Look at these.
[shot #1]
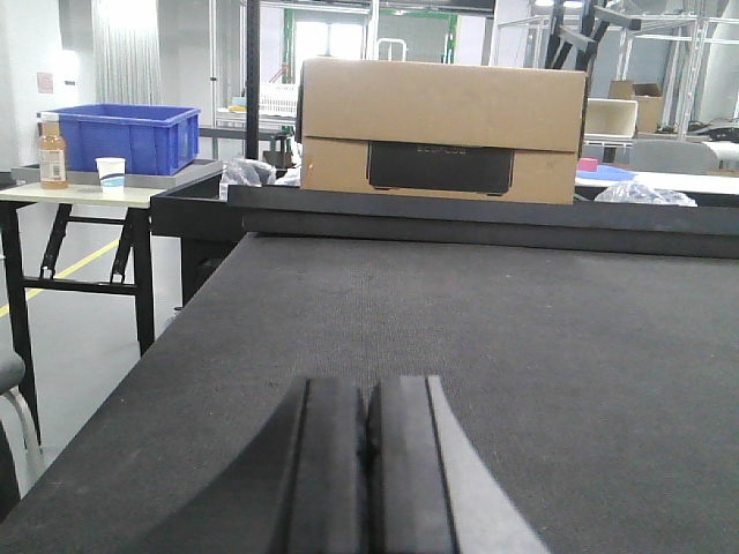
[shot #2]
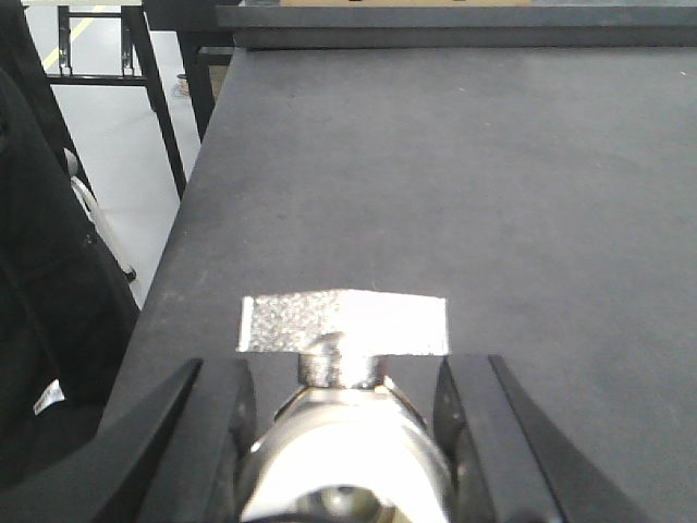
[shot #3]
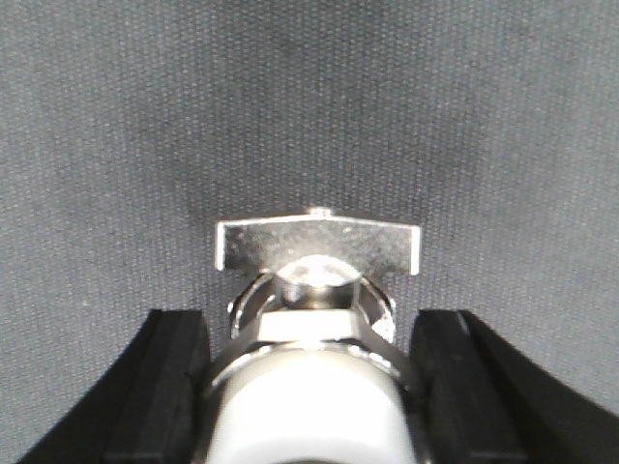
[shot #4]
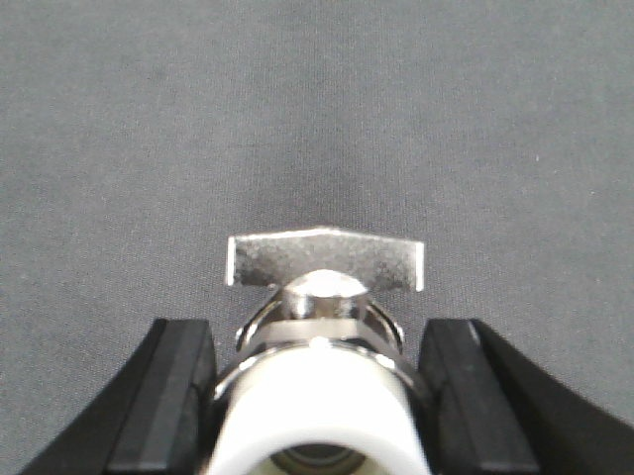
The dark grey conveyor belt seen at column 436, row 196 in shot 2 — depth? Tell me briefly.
Maybe 680 mm.
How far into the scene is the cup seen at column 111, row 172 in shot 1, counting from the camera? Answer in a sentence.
Its depth is about 1384 mm.
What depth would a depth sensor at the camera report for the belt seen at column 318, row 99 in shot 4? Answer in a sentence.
I'd estimate 416 mm.
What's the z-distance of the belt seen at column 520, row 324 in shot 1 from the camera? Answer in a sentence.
The depth is 621 mm.
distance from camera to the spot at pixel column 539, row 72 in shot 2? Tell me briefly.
Estimated at 872 mm.
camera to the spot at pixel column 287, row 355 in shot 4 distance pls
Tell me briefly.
94 mm or so.
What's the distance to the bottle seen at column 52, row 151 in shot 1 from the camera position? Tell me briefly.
Approximately 1415 mm.
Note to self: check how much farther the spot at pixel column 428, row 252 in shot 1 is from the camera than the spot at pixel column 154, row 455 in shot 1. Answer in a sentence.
That's about 506 mm.
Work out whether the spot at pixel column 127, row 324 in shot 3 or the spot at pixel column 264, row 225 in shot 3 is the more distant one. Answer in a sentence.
That's the spot at pixel column 127, row 324 in shot 3.
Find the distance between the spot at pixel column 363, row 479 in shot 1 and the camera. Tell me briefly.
83 mm from the camera.
